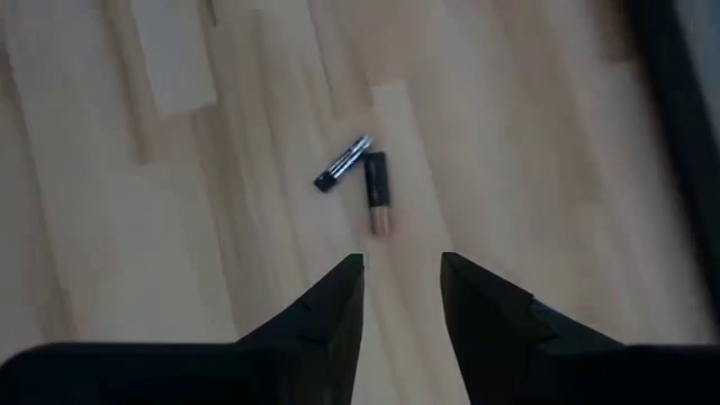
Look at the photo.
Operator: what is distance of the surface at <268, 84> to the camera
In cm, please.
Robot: 22.3
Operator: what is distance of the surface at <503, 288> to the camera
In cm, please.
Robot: 8.1
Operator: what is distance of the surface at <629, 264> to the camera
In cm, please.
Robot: 19.9
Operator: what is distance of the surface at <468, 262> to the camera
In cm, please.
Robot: 9.8
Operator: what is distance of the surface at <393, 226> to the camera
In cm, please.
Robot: 21.3
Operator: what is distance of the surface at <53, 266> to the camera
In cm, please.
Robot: 23.6
